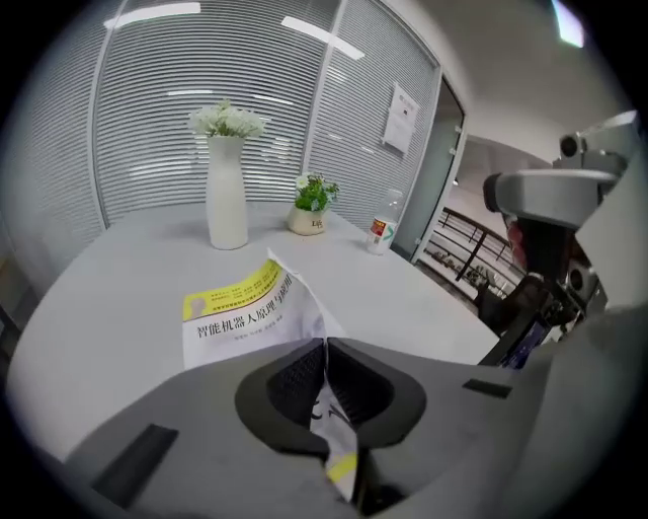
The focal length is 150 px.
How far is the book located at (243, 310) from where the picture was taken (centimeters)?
18.8
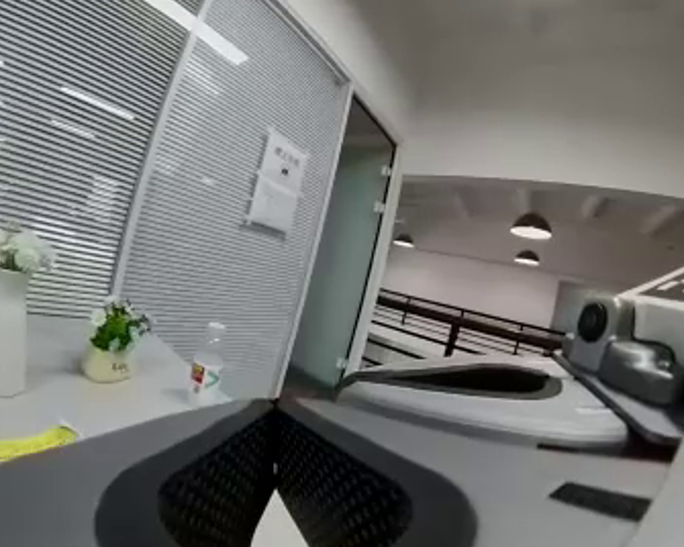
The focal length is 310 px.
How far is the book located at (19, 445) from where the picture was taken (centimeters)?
26.1
